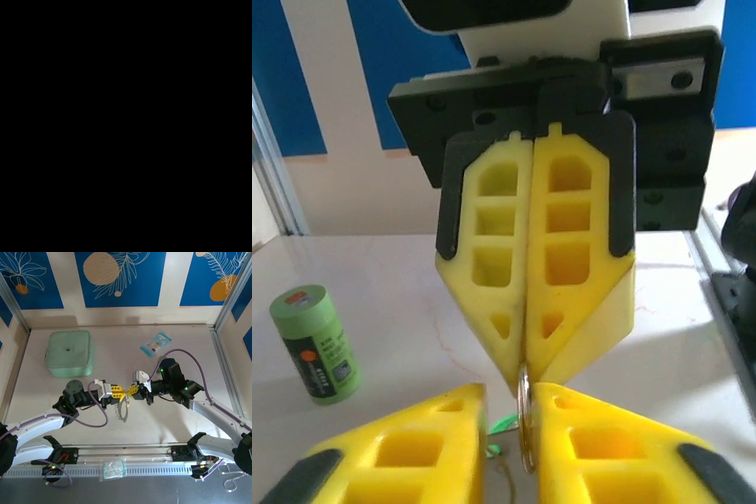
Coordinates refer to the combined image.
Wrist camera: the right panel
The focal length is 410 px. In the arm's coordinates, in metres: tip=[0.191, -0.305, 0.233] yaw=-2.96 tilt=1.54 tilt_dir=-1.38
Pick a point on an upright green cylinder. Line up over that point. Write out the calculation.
Upright green cylinder: at (316, 344)
Spot straight below the gripper: (508, 404)
Error right in the image ≈ -0.188 m
Error up in the image ≈ 0.213 m
Image right, in the arm's axes = (cos(yaw), sin(yaw)) = (cos(-2.96), sin(-2.96)) = (-0.984, -0.181)
Image up, in the arm's axes = (-sin(yaw), cos(yaw)) = (0.181, -0.984)
Move = error right × image right + error up × image up = -0.188 × (-0.984, -0.181) + 0.213 × (0.181, -0.984) = (0.224, -0.176) m
Target = tip + move = (0.191, -0.305) + (0.224, -0.176) = (0.415, -0.481) m
Length of the move = √(0.224² + (-0.176)²) = 0.285 m
Lined up before moving (within 0.02 m)? 0.285 ≥ 0.02, so no
